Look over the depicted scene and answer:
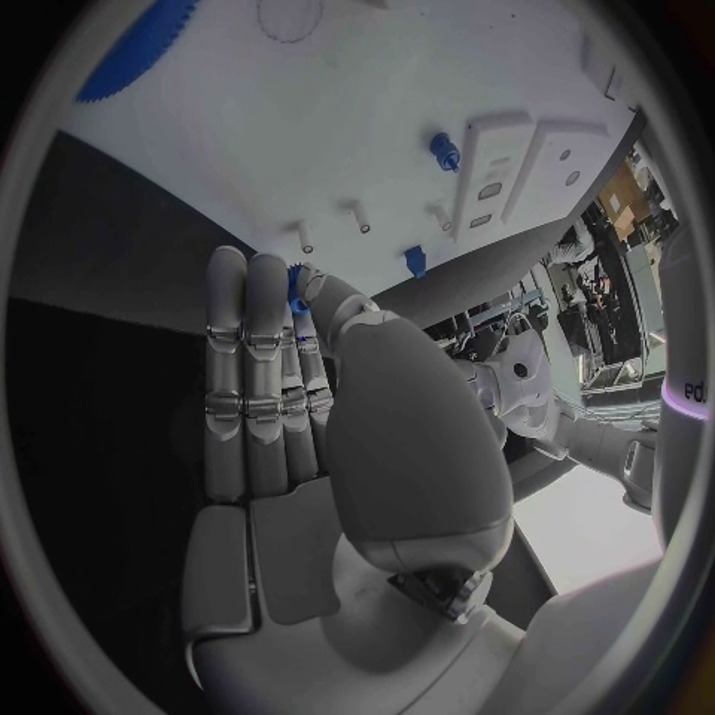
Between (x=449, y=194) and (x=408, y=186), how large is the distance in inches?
1.61

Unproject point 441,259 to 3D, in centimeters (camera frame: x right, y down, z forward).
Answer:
(11.4, -9.9, 23.0)

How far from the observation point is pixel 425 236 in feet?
0.581

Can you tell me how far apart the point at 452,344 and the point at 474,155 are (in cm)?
162.6

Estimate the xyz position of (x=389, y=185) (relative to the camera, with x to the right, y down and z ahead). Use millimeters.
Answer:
(25, -92, 115)

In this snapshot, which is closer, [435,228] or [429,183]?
[429,183]

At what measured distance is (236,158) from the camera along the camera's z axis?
0.068m

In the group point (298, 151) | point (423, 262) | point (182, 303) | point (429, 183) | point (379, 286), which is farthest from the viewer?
point (379, 286)

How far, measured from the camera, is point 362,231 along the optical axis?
4.85 inches

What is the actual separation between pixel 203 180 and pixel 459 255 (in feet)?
0.897

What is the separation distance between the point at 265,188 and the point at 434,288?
302 millimetres

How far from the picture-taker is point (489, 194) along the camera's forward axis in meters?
0.124

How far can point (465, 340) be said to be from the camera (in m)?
1.271

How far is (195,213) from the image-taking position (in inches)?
3.26

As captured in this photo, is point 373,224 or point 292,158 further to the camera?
point 373,224

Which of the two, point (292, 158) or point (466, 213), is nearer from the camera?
point (292, 158)

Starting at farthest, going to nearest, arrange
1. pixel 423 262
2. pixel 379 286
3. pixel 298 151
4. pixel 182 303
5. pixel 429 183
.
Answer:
pixel 379 286 → pixel 423 262 → pixel 182 303 → pixel 429 183 → pixel 298 151

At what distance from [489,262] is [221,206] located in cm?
37.5

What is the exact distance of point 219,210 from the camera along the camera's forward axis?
88mm

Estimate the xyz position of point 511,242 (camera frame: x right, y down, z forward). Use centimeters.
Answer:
(24.8, -14.4, 23.4)

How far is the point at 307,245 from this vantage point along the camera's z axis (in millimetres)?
121

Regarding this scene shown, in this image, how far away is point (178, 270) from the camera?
0.360 feet

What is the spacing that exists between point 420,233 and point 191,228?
18.7 centimetres
